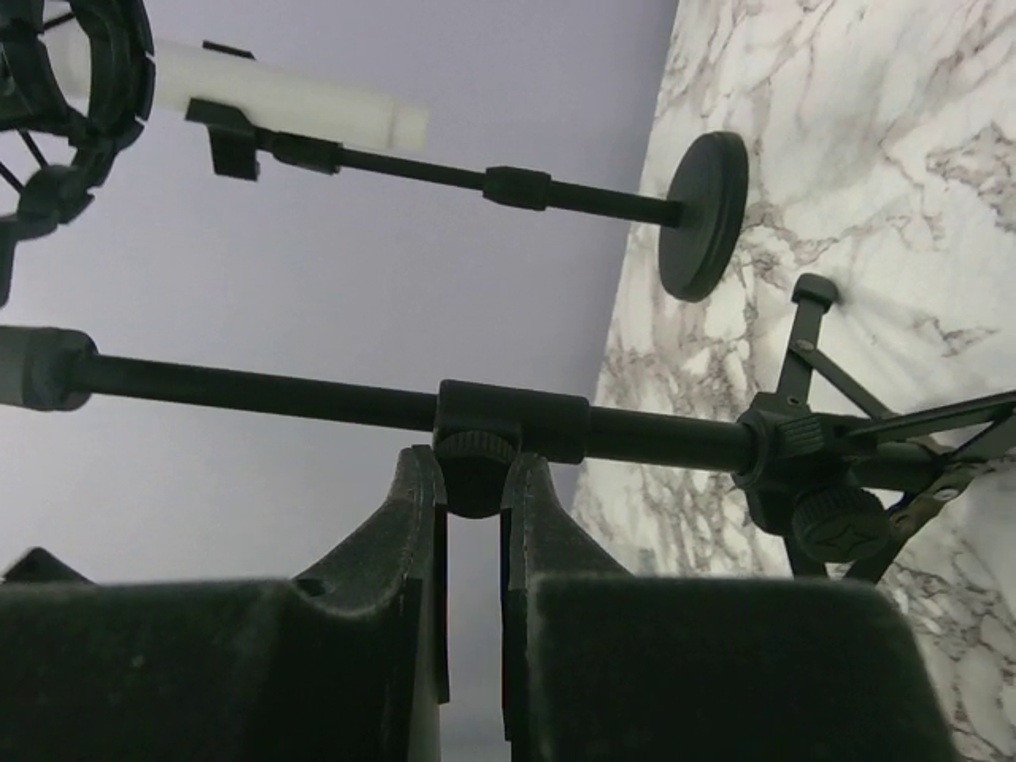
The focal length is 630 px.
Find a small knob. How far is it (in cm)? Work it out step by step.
Position in the image: (842, 523)
Opposite edges: (794, 533), (885, 515)
Size in pixels = sqrt((885 - 794)**2 + (533 - 515)**2) = 93 px
Physical size ~ 2.3 cm
Distance = focal length * physical size / size in pixels = 630 * 2.3 / 93 = 15.6 cm
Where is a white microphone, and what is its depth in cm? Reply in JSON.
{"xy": [283, 102], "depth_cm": 32.9}
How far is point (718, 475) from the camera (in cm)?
35.0
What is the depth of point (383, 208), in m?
0.637
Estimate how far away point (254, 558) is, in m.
0.758
